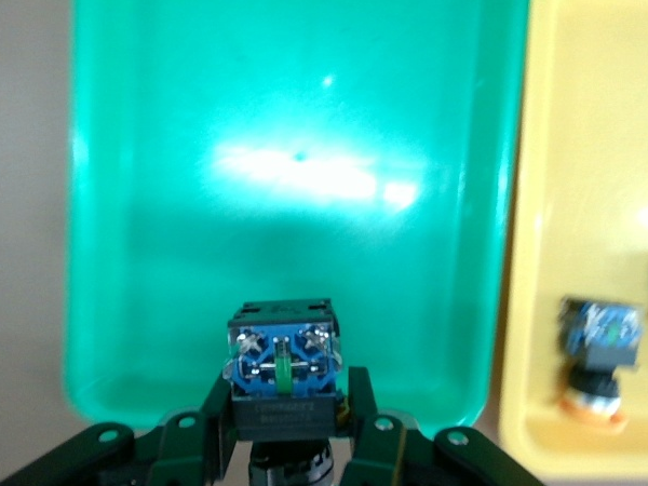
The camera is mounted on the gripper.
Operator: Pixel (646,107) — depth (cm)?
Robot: 26.9
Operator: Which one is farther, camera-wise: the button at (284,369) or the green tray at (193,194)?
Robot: green tray
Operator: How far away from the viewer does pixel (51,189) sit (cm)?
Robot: 25.2
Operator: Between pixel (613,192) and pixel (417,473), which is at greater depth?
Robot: pixel (613,192)
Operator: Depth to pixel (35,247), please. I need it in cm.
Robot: 25.4
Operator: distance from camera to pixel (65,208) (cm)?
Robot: 25.3
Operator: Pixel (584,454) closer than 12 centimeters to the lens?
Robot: no
